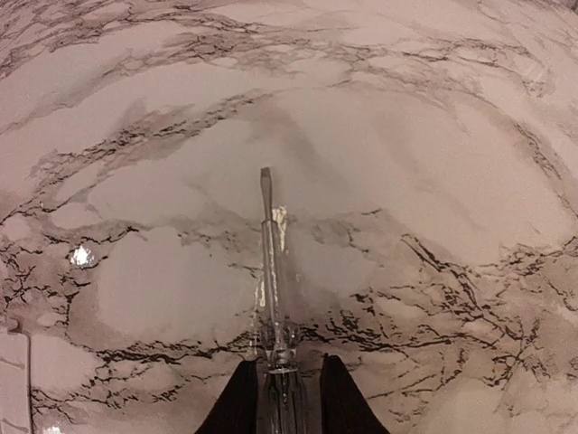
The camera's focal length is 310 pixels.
Compared with the spot at (60, 340), is the spot at (538, 157) farther from the camera? Answer yes or no.
Yes.
Find the distance between the spot at (368, 33) and the camera. Answer in a sentence.
Relative to the camera, the spot at (368, 33) sits at a depth of 15.6 cm.
Please identify which of the spot at (178, 309) and the spot at (330, 137) is nearest the camera. Answer in a sentence.
Comparing the spot at (178, 309) with the spot at (330, 137), the nearer to the camera is the spot at (178, 309).
How far back from the lens is the spot at (451, 308)? Answer in a sentence.
From where the picture was taken, the spot at (451, 308) is about 10.3 cm away.
depth from camera for the spot at (255, 361)
Answer in a sentence.
The depth of the spot at (255, 361) is 9.8 cm.
Please estimate how far the spot at (538, 157) lies from the spot at (330, 137). Answer in a sentence.
From the spot at (538, 157) to the spot at (330, 137) it is 11.9 cm.
